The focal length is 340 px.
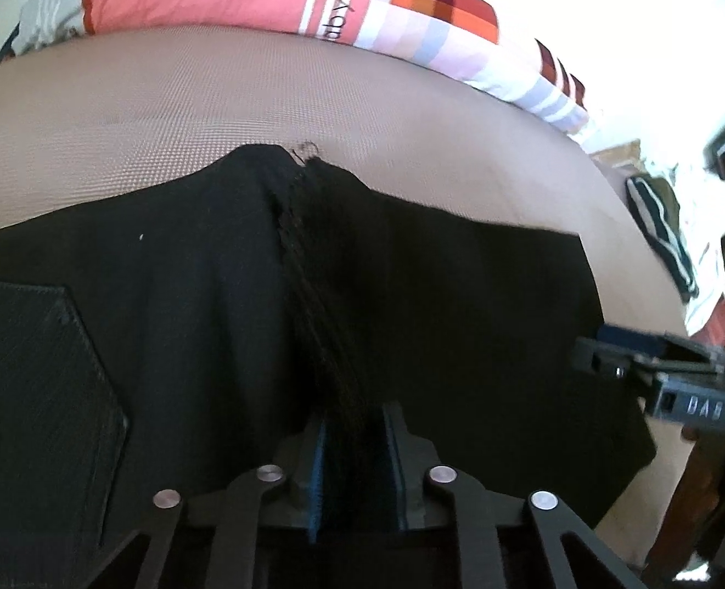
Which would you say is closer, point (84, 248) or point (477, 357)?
point (84, 248)

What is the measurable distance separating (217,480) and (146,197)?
0.127 m

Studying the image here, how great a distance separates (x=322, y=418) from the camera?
0.104 meters

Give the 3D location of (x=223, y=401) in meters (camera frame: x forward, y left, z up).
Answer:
(0.106, 0.048, -0.037)

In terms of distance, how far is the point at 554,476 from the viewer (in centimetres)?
14.2

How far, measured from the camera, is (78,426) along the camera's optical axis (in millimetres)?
77

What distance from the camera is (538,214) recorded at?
284mm

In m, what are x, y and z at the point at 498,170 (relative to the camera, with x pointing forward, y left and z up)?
(0.299, -0.133, 0.123)

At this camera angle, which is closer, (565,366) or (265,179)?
(265,179)

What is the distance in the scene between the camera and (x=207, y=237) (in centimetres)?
13.1

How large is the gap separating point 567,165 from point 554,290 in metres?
0.369

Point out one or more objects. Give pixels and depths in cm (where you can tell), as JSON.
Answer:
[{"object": "back pocket", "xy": [6, 388]}, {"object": "beige bed", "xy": [185, 114], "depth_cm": 18.8}]

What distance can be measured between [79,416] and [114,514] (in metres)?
0.035

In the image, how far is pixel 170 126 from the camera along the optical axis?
0.177 metres

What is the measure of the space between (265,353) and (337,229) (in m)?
0.065

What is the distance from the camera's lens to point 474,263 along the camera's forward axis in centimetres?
19.1

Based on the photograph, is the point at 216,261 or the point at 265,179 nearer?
the point at 216,261

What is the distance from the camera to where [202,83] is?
0.216 metres
